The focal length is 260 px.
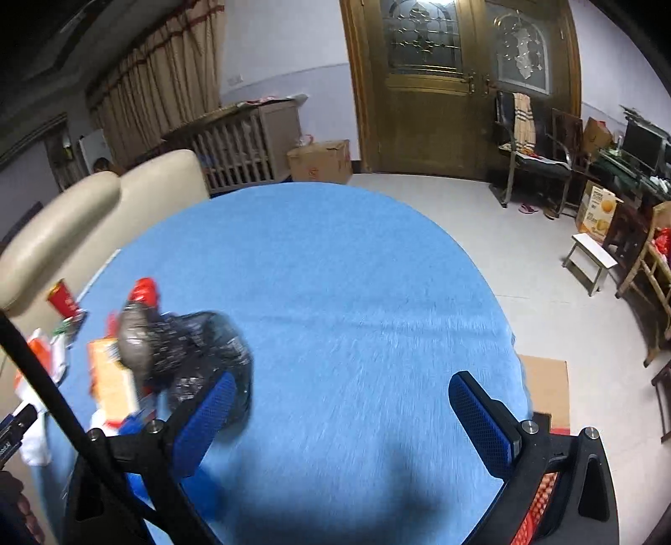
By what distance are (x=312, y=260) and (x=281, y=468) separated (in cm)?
24.9

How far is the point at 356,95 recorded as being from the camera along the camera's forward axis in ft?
5.767

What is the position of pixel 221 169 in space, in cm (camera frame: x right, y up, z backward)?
(-100.8, 107.4, -185.9)

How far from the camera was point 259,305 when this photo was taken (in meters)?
0.286

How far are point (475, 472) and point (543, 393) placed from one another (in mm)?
297

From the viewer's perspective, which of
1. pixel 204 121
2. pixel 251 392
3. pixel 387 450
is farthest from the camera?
pixel 204 121

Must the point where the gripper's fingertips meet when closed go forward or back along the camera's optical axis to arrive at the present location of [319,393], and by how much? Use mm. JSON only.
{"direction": "forward", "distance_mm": 73}

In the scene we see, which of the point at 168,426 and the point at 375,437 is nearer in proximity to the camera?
the point at 168,426

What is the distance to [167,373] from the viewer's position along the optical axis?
0.552 ft

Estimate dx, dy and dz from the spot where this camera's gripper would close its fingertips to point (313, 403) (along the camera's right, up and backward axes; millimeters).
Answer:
(-22, -51, -66)

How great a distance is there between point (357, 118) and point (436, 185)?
3.042ft

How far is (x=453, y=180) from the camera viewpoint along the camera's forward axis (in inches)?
80.18

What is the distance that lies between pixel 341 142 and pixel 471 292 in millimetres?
2210

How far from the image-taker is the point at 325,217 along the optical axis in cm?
42.3

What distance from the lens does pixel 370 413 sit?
0.184m

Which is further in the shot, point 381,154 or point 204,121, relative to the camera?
point 381,154

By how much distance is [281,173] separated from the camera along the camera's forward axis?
1.891 meters

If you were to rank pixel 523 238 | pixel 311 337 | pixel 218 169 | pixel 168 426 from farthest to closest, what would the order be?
pixel 218 169 → pixel 523 238 → pixel 311 337 → pixel 168 426

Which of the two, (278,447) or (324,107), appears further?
(324,107)

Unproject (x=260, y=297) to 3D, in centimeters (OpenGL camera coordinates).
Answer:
(-9.3, -0.2, -29.7)

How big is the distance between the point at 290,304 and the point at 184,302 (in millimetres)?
162

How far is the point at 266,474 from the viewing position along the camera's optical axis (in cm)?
15.4

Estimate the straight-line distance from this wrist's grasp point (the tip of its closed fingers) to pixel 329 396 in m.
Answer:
0.084

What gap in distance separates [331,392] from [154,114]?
3.683 m

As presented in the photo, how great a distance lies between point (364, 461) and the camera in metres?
0.157

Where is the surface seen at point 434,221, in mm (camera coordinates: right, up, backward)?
(618, 478, -1537)

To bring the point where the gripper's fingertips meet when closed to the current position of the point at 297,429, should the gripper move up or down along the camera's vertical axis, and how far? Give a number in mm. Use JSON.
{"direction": "down", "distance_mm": 68}
